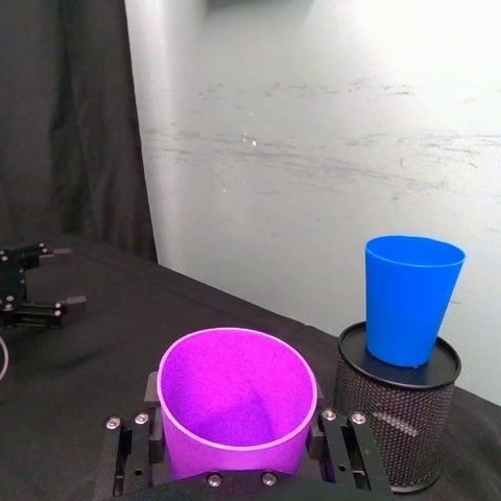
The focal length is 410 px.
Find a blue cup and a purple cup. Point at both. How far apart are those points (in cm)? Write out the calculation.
Blue cup: at (412, 271), depth: about 25.7 cm
Purple cup: at (236, 388), depth: about 16.6 cm
Difference in the image plane: about 12.6 cm
Depth difference = 25.7 - 16.6 = 9.1 cm
Total distance = sqrt(difference in the image plane^2 + depth difference^2) = sqrt(12.6^2 + 9.1^2) = 15.5 cm
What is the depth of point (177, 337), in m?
0.502
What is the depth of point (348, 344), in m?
0.317
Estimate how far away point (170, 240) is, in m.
1.145
